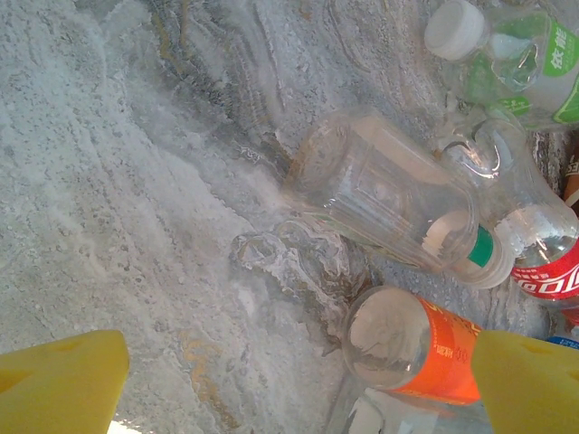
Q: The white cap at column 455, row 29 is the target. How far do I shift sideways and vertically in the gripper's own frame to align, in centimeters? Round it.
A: right 9; up 8
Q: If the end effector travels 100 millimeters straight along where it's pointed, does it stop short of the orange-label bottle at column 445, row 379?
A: nope
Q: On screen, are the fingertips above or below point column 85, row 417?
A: above
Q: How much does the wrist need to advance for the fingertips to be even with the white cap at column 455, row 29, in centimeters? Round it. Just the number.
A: 17
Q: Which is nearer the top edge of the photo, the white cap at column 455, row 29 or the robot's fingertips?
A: the white cap at column 455, row 29
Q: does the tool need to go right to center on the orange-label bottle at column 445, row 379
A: yep
